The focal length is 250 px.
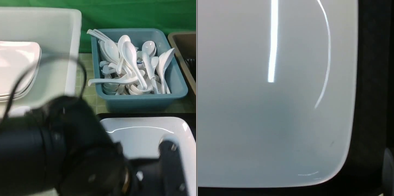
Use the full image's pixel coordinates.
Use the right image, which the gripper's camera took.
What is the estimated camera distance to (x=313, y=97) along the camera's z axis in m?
0.23

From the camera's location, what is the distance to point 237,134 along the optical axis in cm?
24.6

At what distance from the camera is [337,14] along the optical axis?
0.23 meters

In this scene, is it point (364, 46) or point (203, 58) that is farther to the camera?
point (203, 58)

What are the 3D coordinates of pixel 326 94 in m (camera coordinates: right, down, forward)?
(0.028, -0.003, 0.229)

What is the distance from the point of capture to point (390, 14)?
0.22 m

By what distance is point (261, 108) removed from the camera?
24.2 centimetres

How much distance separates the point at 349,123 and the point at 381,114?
31mm

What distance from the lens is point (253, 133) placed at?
0.797 ft

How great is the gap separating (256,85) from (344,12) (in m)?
0.11

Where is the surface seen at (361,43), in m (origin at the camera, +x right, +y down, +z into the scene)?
(0.060, -0.050, 0.223)

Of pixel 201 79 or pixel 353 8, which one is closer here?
pixel 353 8

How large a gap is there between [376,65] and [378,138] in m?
0.07

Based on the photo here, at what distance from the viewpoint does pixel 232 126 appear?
0.25 meters

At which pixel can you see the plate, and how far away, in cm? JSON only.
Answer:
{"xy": [236, 95], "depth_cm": 24.8}

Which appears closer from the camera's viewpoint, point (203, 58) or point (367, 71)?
point (367, 71)

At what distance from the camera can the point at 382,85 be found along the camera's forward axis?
0.22 metres

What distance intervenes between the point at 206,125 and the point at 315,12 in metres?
0.15
